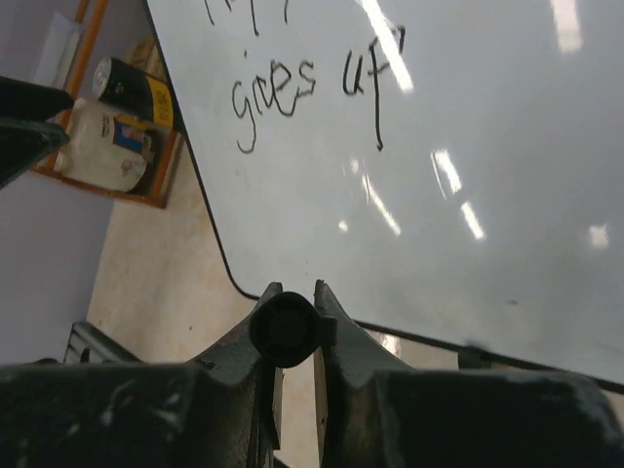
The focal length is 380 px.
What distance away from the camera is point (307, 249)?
287 millimetres

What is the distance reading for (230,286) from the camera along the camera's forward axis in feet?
1.456

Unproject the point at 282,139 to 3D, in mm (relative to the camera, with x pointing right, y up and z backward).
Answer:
(-20, 66, -261)

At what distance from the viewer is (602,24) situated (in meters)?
0.132

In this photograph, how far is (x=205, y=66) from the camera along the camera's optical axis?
0.286 metres

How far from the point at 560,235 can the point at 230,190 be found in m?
0.242

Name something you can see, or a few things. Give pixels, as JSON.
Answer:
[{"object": "black marker", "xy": [283, 329]}]

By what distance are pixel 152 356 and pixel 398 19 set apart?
1.714 ft

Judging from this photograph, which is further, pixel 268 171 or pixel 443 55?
pixel 268 171

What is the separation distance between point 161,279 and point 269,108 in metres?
0.390

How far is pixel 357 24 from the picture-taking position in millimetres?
192

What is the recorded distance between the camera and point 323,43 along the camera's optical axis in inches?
8.25

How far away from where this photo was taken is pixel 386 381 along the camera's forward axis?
34mm

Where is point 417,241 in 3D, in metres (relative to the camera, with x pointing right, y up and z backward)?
(0.060, -0.002, -0.218)

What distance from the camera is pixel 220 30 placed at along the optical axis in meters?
0.260

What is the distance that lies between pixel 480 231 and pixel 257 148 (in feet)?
0.544

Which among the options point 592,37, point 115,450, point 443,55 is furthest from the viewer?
point 443,55

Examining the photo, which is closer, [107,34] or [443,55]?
[443,55]
